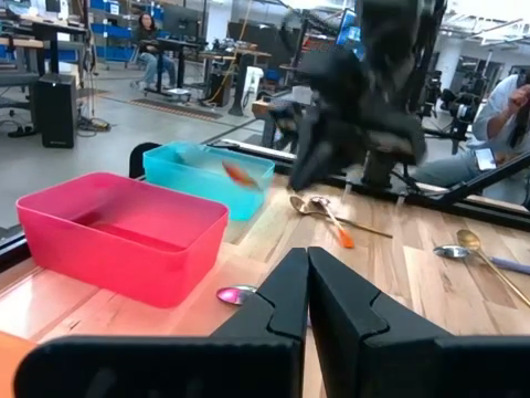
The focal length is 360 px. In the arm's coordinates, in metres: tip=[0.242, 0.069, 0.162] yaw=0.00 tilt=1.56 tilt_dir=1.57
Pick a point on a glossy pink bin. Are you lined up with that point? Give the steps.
Glossy pink bin: pixel (96, 232)
Spot straight below the gripper: below the picture
Offset right in the picture ≈ -0.157 m
Offset up in the picture ≈ 0.192 m
Picture right, in the arm's axes = (cos(yaw), sin(yaw)) = (cos(0.00), sin(0.00)) = (1.000, 0.000)
Picture up, in the arm's axes = (-sin(yaw), cos(yaw)) = (0.000, 1.000)
Move = offset right * picture right + offset up * picture up = -0.157 * (1.000, 0.000) + 0.192 * (0.000, 1.000) = (-0.157, 0.192) m
Target = tip + move = (0.242, 0.069) + (-0.157, 0.192) = (0.085, 0.261) m
Distance to move = sqrt((-0.157)^2 + 0.192^2) = 0.248 m
Lined up (within 0.02 m)? 0.248 >= 0.02, so no
